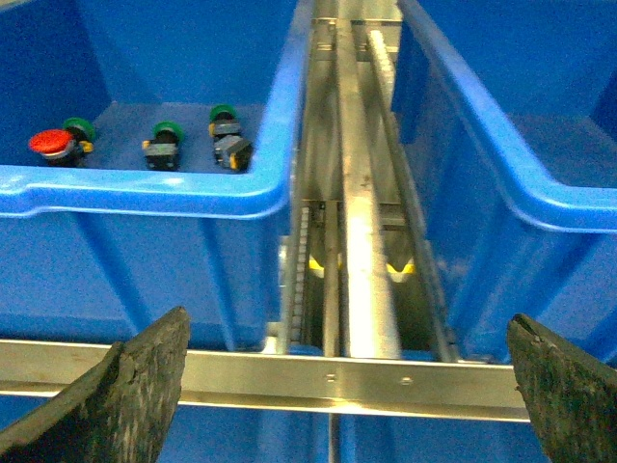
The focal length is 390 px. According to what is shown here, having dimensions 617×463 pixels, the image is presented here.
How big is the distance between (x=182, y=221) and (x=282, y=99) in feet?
0.363

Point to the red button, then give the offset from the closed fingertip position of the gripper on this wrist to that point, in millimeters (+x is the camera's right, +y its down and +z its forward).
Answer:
(50, 143), offset (-309, -131, 340)

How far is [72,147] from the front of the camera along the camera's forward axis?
1.468 feet

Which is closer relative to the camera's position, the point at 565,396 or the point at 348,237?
the point at 565,396

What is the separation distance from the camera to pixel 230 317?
25.6 centimetres

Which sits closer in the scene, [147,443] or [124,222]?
[147,443]

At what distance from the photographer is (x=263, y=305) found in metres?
0.257

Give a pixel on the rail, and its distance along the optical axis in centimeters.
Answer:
(362,241), 34.3 centimeters

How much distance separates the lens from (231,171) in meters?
0.478

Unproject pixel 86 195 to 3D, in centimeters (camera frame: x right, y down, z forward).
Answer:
(-10.3, -2.0, 17.7)

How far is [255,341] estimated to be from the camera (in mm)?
282

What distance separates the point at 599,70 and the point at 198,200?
0.643 m

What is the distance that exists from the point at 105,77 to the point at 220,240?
524mm

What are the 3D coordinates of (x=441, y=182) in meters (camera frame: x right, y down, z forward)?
(0.113, -0.048, 0.330)

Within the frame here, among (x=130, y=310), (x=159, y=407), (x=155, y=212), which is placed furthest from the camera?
(x=130, y=310)

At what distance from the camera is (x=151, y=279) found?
9.26 inches

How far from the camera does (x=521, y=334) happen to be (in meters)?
0.093

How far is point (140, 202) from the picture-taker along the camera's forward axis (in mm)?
177

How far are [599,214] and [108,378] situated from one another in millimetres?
198
